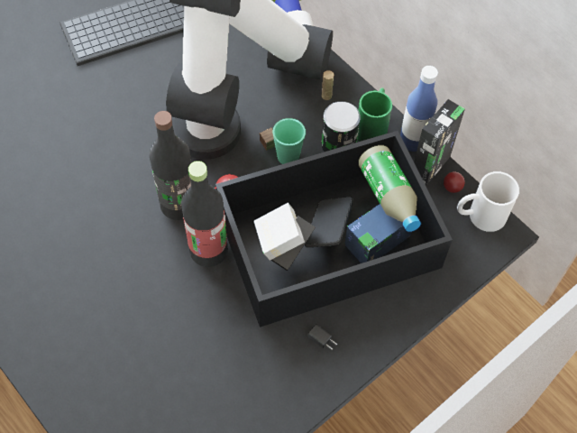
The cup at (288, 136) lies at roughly one hundred eighty-nine centimetres from the camera.
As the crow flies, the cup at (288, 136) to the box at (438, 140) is thirty-three centimetres.
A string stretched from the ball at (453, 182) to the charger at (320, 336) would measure forty-three centimetres.
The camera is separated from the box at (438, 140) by one hundred seventy-four centimetres.
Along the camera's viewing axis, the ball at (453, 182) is one hundred eighty-four centimetres out.
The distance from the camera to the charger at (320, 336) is one hundred sixty-nine centimetres.
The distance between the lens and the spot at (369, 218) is one hundred seventy-five centimetres.
